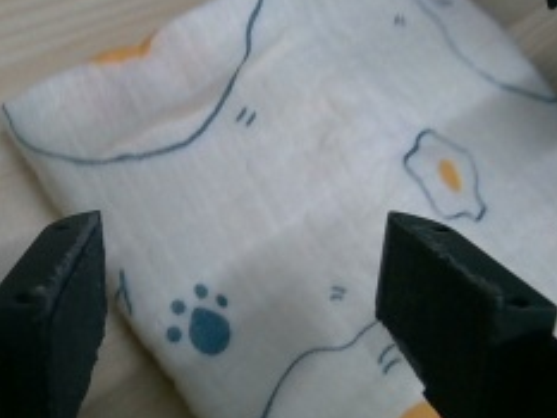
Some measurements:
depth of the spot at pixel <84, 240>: 7.9cm
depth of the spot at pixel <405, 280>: 9.5cm
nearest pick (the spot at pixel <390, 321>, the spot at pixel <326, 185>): The spot at pixel <390, 321>
